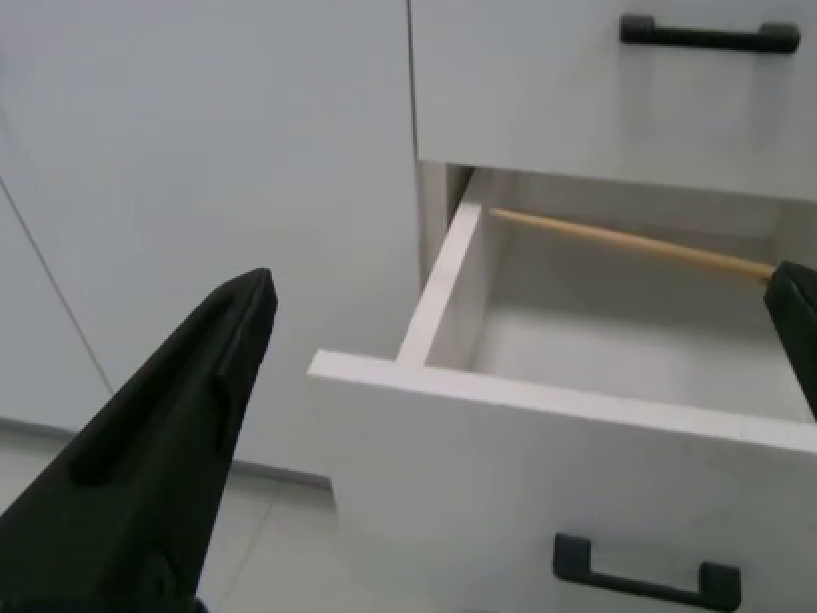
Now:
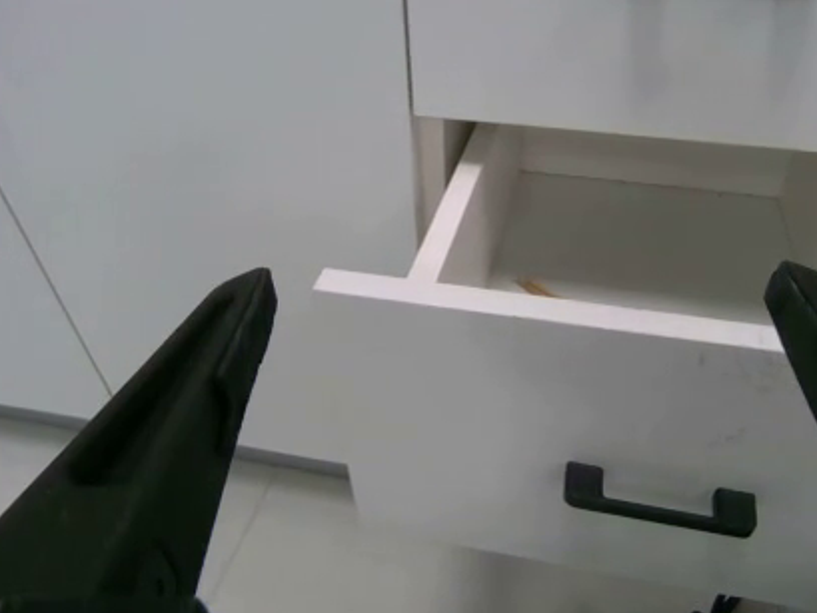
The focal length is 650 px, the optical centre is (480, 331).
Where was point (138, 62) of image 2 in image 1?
[158, 107]
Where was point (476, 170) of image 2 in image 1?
[476, 211]
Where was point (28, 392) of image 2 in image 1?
[41, 409]
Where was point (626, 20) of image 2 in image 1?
[618, 79]
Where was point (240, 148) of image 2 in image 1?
[253, 187]
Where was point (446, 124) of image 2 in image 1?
[449, 166]
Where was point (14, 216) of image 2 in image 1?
[34, 245]
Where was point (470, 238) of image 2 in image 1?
[471, 275]
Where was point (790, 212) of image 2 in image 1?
[777, 243]
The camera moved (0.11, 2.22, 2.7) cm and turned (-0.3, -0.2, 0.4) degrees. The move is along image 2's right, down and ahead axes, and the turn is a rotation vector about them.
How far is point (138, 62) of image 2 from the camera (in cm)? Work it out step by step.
In image 1: (158, 107)
Lens distortion: small
With the camera's turn undone = (158, 107) rotated by (0.3, 0.2, -0.4) degrees = (159, 106)
Shift in y = 106 - 62 = 44 px
Pixels from centre = 106 - 331 = -225 px
Depth = (focal length * move down - pixels from centre * move ahead) / shift = (650 * 2.22 - (-225) * 2.7) / 44 = (1443 - (-607.5)) / 44 = 2050.5 / 44 = 46.6 cm
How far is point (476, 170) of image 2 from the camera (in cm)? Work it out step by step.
In image 1: (476, 211)
Lens distortion: small
With the camera's turn undone = (476, 211) rotated by (0.3, 0.2, -0.4) degrees = (477, 208)
Shift in y = 208 - 170 = 38 px
Pixels from centre = 208 - 331 = -123 px
Depth = (focal length * move down - pixels from centre * move ahead) / shift = (650 * 2.22 - (-123) * 2.7) / 38 = (1443 - (-332.1)) / 38 = 1775.1 / 38 = 46.7 cm
